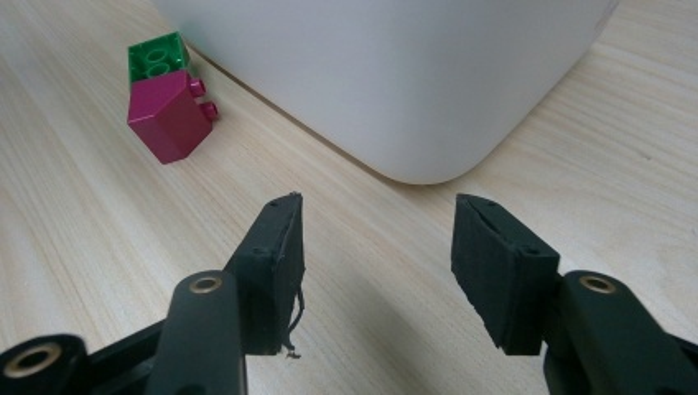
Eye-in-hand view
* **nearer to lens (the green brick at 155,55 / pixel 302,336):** Pixel 302,336.
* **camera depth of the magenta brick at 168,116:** 174 mm.
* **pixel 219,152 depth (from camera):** 192 mm.
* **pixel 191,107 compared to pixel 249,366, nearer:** Pixel 249,366.
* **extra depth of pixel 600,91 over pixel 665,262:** 51 mm.
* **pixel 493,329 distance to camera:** 78 mm.
